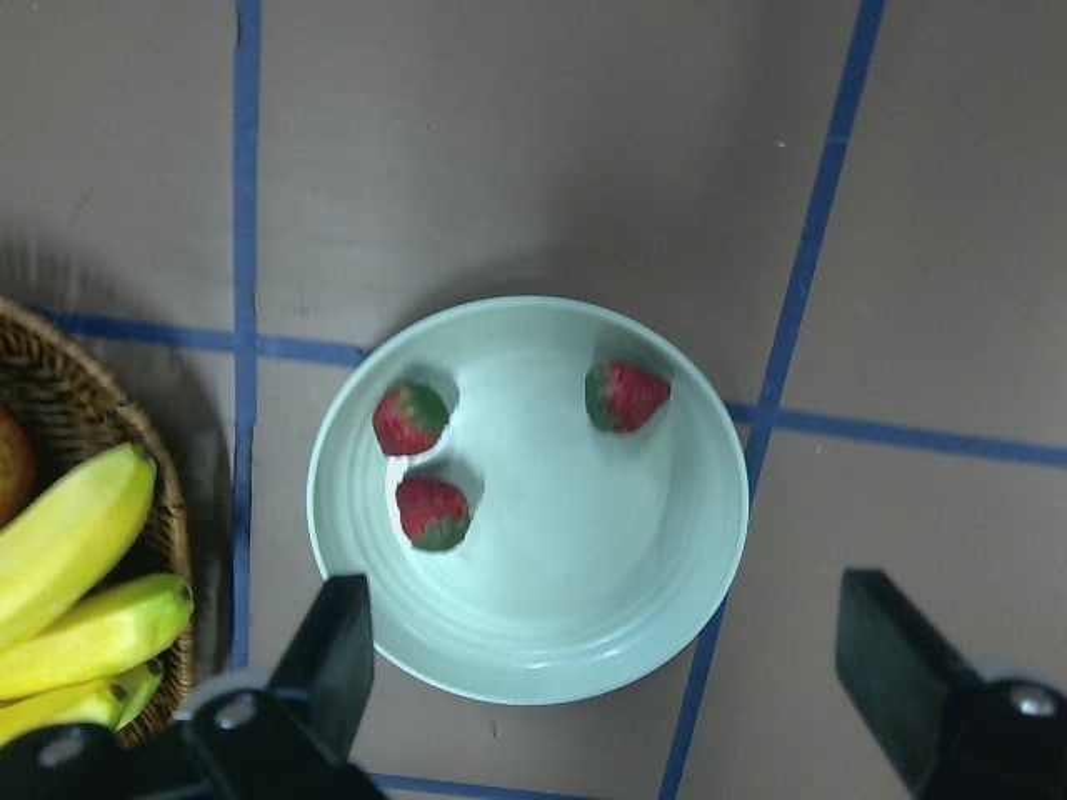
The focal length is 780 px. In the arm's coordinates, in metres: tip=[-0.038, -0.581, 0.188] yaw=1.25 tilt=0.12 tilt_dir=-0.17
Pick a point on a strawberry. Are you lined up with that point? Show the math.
Strawberry: pixel (624, 395)
Where the gripper would land: (573, 347)
Offset right in the image ≈ 0.021 m
Offset up in the image ≈ -0.017 m
Image right, in the arm's axes = (cos(yaw), sin(yaw)) = (cos(1.25), sin(1.25)) = (0.315, 0.949)
Image up, in the arm's axes = (-sin(yaw), cos(yaw)) = (-0.949, 0.315)
Move = offset right · image right + offset up · image up = 0.021 · (0.315, 0.949) + (-0.017) · (-0.949, 0.315) = (0.023, 0.015) m
New position = tip + move = (-0.038, -0.581) + (0.023, 0.015) = (-0.015, -0.566) m
Length of the move = √(0.023² + 0.015²) = 0.027 m
Lined up (within 0.02 m)? 0.027 ≥ 0.02, so no
